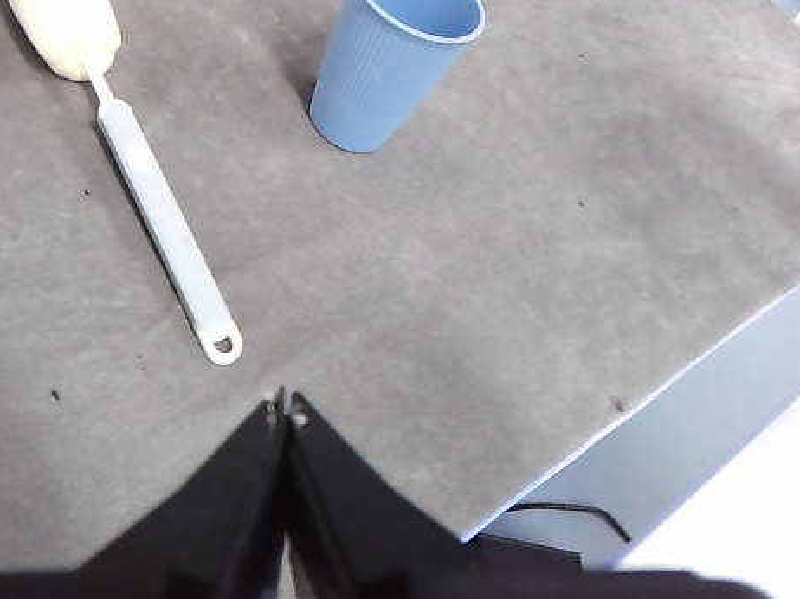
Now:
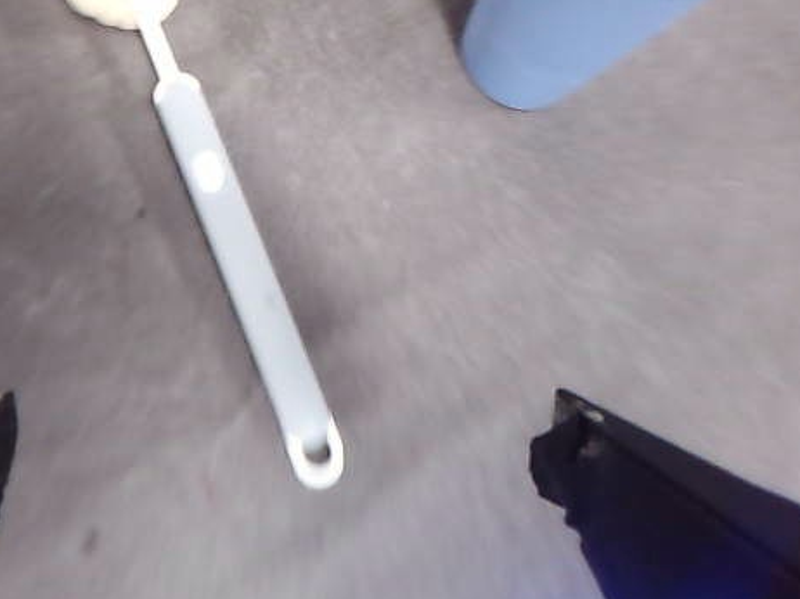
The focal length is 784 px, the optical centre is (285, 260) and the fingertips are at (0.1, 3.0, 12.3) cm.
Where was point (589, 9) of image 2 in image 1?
[389, 63]
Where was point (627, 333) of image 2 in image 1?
[433, 287]
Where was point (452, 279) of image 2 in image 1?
[313, 248]
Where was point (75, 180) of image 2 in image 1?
[38, 169]
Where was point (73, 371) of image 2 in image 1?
[38, 286]
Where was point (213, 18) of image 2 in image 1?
[136, 80]
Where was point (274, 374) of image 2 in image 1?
[189, 291]
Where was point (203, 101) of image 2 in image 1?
[133, 117]
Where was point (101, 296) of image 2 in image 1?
[58, 241]
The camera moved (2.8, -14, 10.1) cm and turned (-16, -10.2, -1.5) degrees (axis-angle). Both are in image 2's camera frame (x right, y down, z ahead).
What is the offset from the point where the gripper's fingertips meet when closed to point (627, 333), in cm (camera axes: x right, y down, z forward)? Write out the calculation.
Same point in image 1: (433, 287)
Lens distortion: small
Without the rotation = (433, 287) rotated by (16, 10.2, 1.5) degrees = (594, 65)
Shift in y = 65 - 333 = -268 px
Pixels from centre = 65 - 260 = -195 px
Depth = (focal length * move down - pixels from centre * move ahead) / shift = (784 * (-14) - (-195) * 10.1) / (-268) = (-10976 - (-1969.5)) / (-268) = -9006.5 / (-268) = 33.6 cm
Right of the camera = (x - centre x) * depth / focal length = (627 - 285) * 33.6 / 784 = 14.7 cm
Down from the camera = (y - centre y) * depth / focal length = (333 - 260) * 33.6 / 784 = 3.1 cm
From the fingertips = (right, down, depth) - fingertips = (14.7, 3.1, 33.6) - (0.1, 3.0, 12.3) = (14.6, 0.1, 21.3) cm
If I closed now, would that point be between the fingertips? no
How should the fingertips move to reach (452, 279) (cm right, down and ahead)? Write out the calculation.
Same point in image 1: (313, 248)
Lens distortion: small
Without the rotation = (313, 248) rotated by (16, 10.2, 1.5) degrees = (464, 21)
Shift in y = 21 - 279 = -258 px
Pixels from centre = 21 - 260 = -239 px
Depth = (focal length * move down - pixels from centre * move ahead) / shift = (784 * (-14) - (-239) * 10.1) / (-258) = (-10976 - (-2413.9)) / (-258) = -8562.1 / (-258) = 33.2 cm
Right of the camera = (x - centre x) * depth / focal length = (452 - 285) * 33.2 / 784 = 7.1 cm
Down from the camera = (y - centre y) * depth / focal length = (279 - 260) * 33.2 / 784 = 0.8 cm
From the fingertips = (right, down, depth) - fingertips = (7.1, 0.8, 33.2) - (0.1, 3.0, 12.3) = (7.0, -2.2, 20.9) cm
If I closed now, would that point be between the fingertips? no
